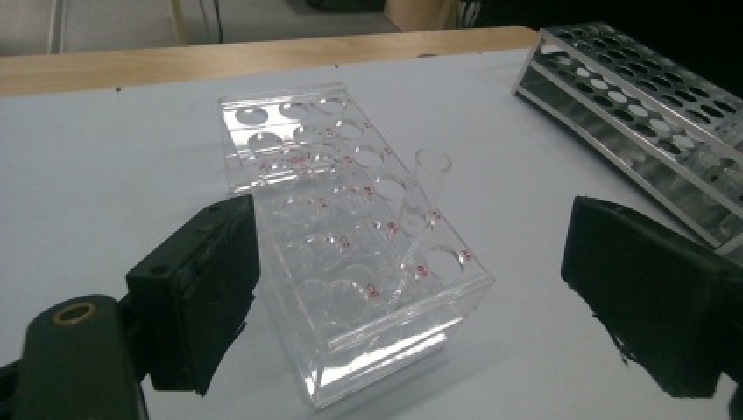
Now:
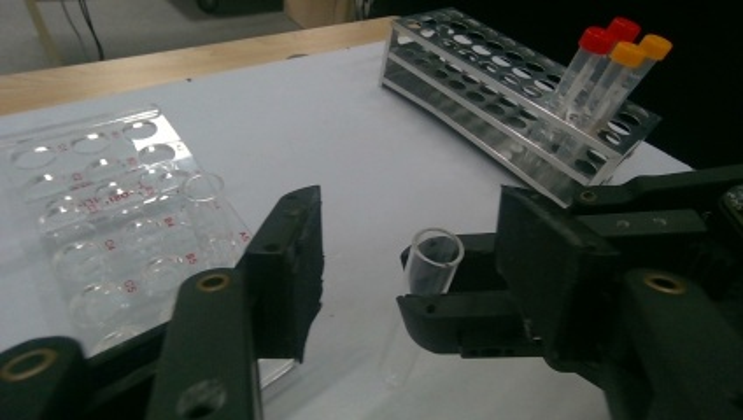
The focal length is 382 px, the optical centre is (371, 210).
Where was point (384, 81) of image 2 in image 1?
[519, 89]
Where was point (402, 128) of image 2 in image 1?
[535, 137]
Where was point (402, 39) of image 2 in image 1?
[548, 48]
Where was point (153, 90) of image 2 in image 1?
[306, 71]
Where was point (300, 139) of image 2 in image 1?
[438, 134]
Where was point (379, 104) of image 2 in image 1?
[512, 110]
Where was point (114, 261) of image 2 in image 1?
[326, 217]
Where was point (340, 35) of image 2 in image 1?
[468, 40]
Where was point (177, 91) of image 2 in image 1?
[327, 76]
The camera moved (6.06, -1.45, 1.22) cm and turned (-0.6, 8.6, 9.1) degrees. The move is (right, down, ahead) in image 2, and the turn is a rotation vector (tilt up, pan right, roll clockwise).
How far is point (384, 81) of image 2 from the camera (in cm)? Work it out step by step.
In image 1: (519, 89)
Lens distortion: small
Corrected for the turn = (519, 89) rotated by (0.6, -8.6, -9.1) degrees = (437, 73)
Shift in x = 437 - 384 = 53 px
Pixels from centre = 437 - 371 = 66 px
Depth = (focal length * move right - pixels from centre * move ahead) / shift = (382 * 6.06 - 66 * 1.22) / 53 = (2314.92 - 80.52) / 53 = 2234.4 / 53 = 42.2 cm
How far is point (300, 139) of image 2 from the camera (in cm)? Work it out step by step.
In image 1: (438, 134)
Lens distortion: small
Corrected for the turn = (438, 134) rotated by (0.6, -8.6, -9.1) degrees = (367, 126)
Shift in x = 367 - 300 = 67 px
Pixels from centre = 367 - 371 = -4 px
Depth = (focal length * move right - pixels from centre * move ahead) / shift = (382 * 6.06 - (-4) * 1.22) / 67 = (2314.92 - (-4.88)) / 67 = 2319.8 / 67 = 34.6 cm
